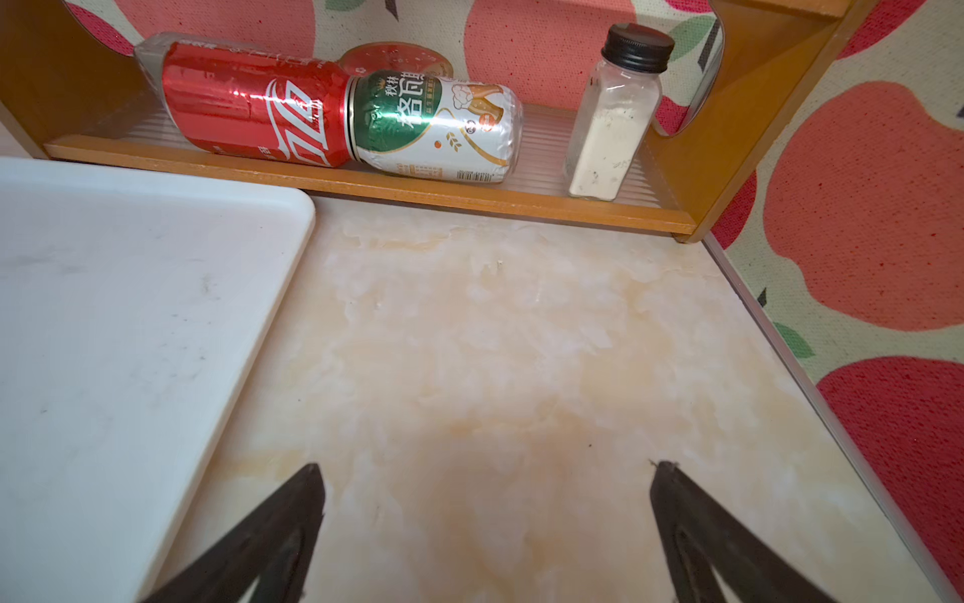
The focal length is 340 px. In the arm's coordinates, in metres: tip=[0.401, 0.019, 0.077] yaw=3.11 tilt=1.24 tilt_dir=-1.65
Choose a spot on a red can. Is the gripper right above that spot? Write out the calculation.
Red can: pixel (252, 103)
Where the gripper would land: (465, 536)
Error right in the picture ≈ -0.158 m
Error up in the picture ≈ 0.207 m
Picture right, in the arm's axes = (cos(yaw), sin(yaw)) = (cos(3.11), sin(3.11)) = (-1.000, 0.032)
Picture up, in the arm's axes = (-sin(yaw), cos(yaw)) = (-0.032, -1.000)
Move = error right · picture right + error up · picture up = -0.158 · (-1.000, 0.032) + 0.207 · (-0.032, -1.000) = (0.151, -0.212) m
Target = tip + move = (0.401, 0.019) + (0.151, -0.212) = (0.552, -0.193) m
Distance to move = √(0.151² + (-0.212)²) = 0.260 m
Lined up (within 0.02 m)? 0.260 ≥ 0.02, so no
